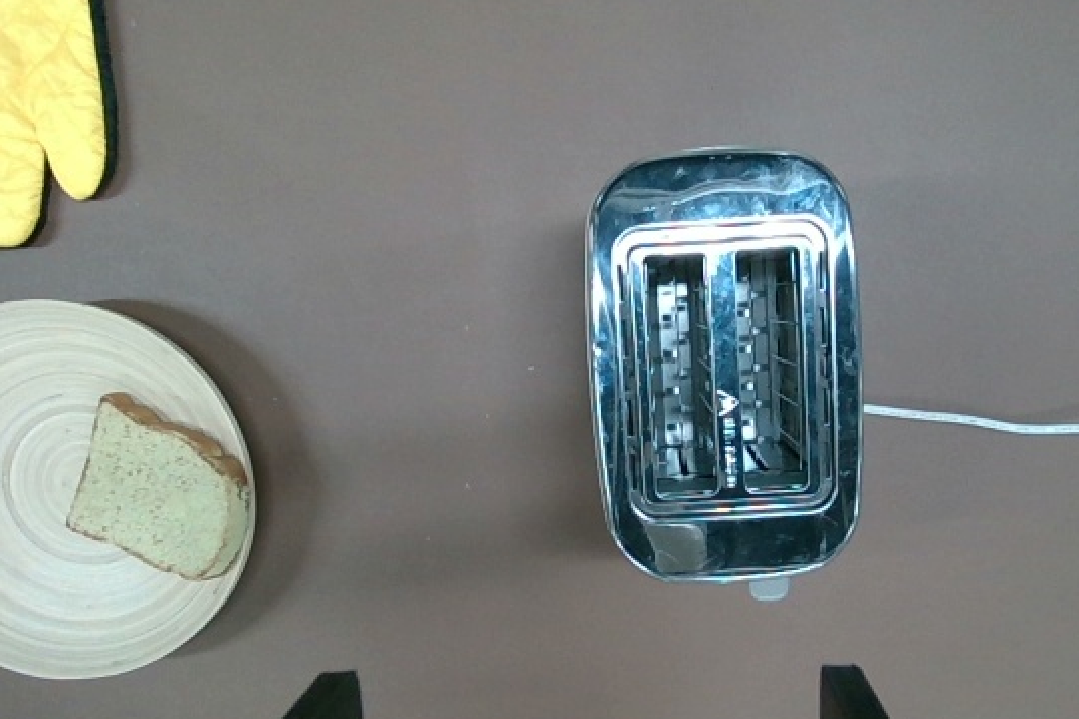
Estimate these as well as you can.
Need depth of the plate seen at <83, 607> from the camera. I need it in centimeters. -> 63.2 cm
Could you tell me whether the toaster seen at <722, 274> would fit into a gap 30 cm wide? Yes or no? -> yes
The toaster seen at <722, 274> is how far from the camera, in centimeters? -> 43.6 cm
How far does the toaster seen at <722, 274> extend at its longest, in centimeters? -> 24.7 cm
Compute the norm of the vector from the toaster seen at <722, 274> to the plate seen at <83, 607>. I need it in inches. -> 23.3 in
